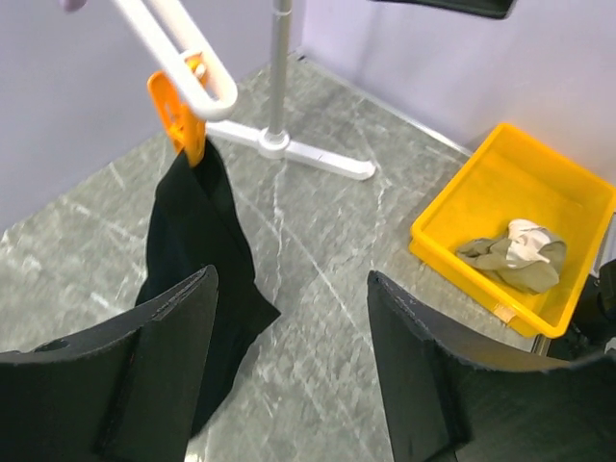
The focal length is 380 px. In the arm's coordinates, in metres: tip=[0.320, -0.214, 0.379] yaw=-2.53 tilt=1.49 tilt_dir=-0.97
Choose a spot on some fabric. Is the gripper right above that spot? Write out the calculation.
Fabric: pixel (195, 231)
Spot straight below the gripper: (261, 422)
Error right in the image ≈ -0.061 m
Error up in the image ≈ 0.078 m
Image right, in the arm's axes = (cos(yaw), sin(yaw)) = (cos(-2.53), sin(-2.53)) = (-0.819, -0.574)
Image up, in the arm's axes = (-sin(yaw), cos(yaw)) = (0.574, -0.819)
Move = error right × image right + error up × image up = -0.061 × (-0.819, -0.574) + 0.078 × (0.574, -0.819) = (0.095, -0.029) m
Goal = tip + move = (0.320, -0.214) + (0.095, -0.029) = (0.415, -0.243) m
Distance to move = √(0.095² + (-0.029)²) = 0.099 m
Lined up (within 0.02 m)? 0.099 ≥ 0.02, so no
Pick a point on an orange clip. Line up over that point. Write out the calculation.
Orange clip: pixel (185, 129)
Spot straight below the gripper: (261, 422)
Error right in the image ≈ -0.062 m
Error up in the image ≈ 0.095 m
Image right, in the arm's axes = (cos(yaw), sin(yaw)) = (cos(-2.53), sin(-2.53)) = (-0.819, -0.574)
Image up, in the arm's axes = (-sin(yaw), cos(yaw)) = (0.574, -0.819)
Move = error right × image right + error up × image up = -0.062 × (-0.819, -0.574) + 0.095 × (0.574, -0.819) = (0.105, -0.042) m
Goal = tip + move = (0.320, -0.214) + (0.105, -0.042) = (0.425, -0.256) m
Distance to move = √(0.105² + (-0.042)²) = 0.113 m
Lined up before the move (within 0.02 m)? 0.113 ≥ 0.02, so no
